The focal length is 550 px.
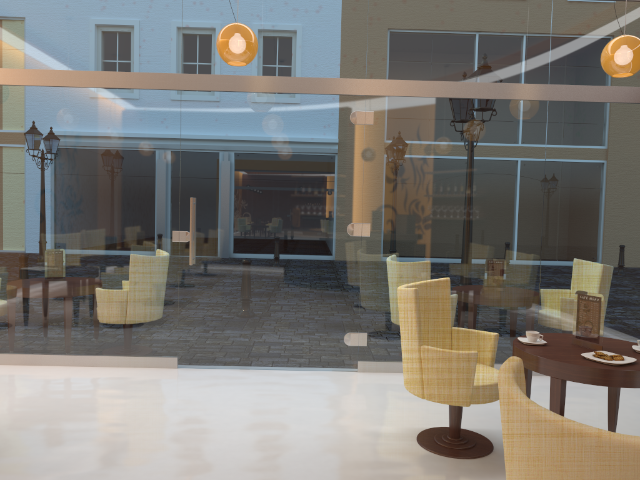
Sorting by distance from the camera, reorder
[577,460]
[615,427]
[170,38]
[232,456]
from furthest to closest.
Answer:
[170,38] > [615,427] > [232,456] > [577,460]

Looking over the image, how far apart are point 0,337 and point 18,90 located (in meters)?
2.21

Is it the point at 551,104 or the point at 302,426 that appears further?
the point at 551,104

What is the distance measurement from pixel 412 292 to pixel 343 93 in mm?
2331

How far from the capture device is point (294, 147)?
195 inches

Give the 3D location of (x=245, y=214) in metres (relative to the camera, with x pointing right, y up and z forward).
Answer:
(-0.67, 0.23, 4.98)

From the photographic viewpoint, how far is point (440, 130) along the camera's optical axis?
497 centimetres

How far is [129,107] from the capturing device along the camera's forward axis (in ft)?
16.1

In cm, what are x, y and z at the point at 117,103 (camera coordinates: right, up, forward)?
(-180, 121, 491)

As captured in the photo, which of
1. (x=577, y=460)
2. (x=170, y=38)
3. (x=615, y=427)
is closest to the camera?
(x=577, y=460)

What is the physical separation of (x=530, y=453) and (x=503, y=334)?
3876mm

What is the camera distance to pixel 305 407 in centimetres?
412

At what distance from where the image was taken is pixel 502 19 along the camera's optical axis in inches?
194

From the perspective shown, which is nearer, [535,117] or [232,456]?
[232,456]

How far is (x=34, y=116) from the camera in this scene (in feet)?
16.1

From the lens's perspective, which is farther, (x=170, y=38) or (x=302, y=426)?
(x=170, y=38)

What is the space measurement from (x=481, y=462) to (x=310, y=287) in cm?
222

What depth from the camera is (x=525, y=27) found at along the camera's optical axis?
4934 millimetres

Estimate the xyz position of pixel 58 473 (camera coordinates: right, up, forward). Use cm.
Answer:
(-142, -127, 301)

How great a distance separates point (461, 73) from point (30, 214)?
4.05 m

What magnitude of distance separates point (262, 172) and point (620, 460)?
13.4 feet

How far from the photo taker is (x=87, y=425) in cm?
368

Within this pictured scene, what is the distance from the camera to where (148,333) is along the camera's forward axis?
502 cm
